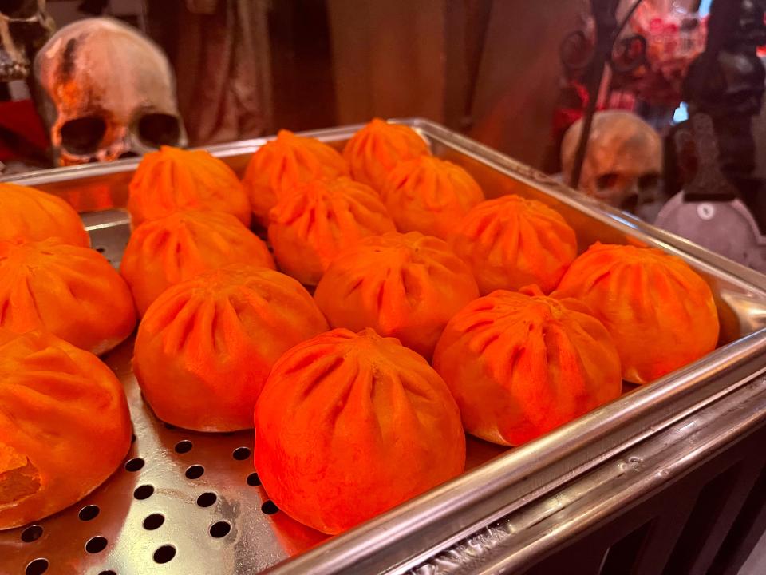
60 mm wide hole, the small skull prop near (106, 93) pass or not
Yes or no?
No.

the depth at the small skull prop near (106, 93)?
Approximately 0.809 m.

